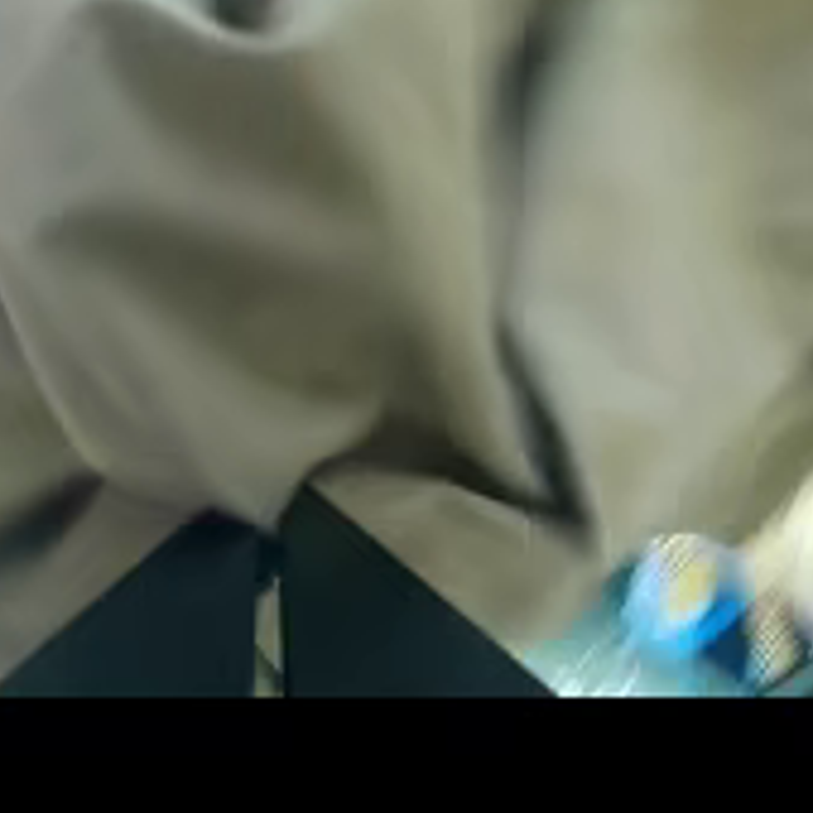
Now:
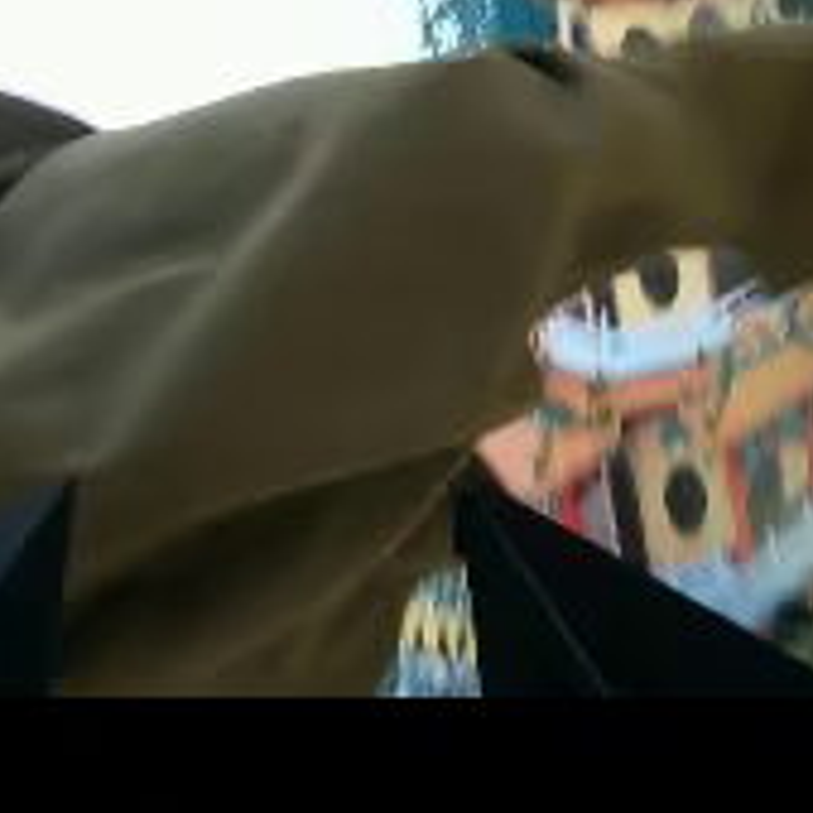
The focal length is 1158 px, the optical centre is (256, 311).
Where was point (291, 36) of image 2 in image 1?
out of view
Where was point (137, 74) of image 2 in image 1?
out of view
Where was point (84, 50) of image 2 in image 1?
out of view
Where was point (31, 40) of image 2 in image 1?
out of view
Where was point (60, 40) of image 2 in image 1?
out of view
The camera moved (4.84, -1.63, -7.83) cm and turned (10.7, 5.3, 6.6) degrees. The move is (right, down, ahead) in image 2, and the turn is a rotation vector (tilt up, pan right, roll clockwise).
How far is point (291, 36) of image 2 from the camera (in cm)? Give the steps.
Match in image 1: out of view, so can't triangulate
Estimated depth ≈ 48.9 cm
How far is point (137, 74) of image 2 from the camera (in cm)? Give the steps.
Match in image 1: out of view, so can't triangulate
Estimated depth ≈ 44.8 cm
